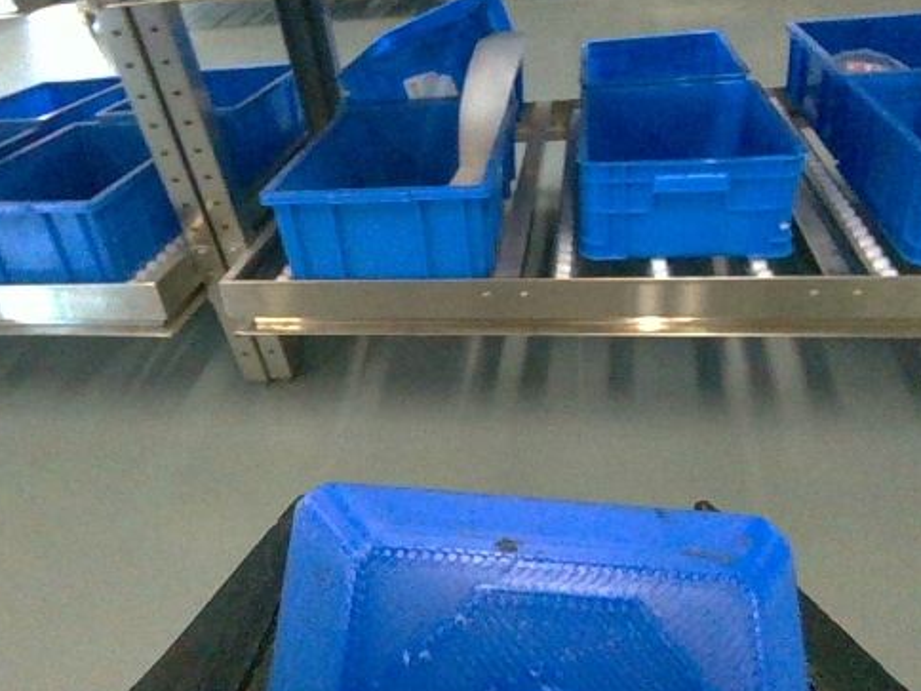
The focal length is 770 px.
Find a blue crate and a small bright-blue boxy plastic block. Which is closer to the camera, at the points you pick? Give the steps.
Blue crate: pixel (706, 145), depth ≈ 150.2 cm
Small bright-blue boxy plastic block: pixel (461, 631), depth ≈ 6.3 cm
Compare the depths: 6.3 < 150.2
Answer: small bright-blue boxy plastic block
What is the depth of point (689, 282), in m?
1.11
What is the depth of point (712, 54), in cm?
180.3
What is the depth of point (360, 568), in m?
0.06
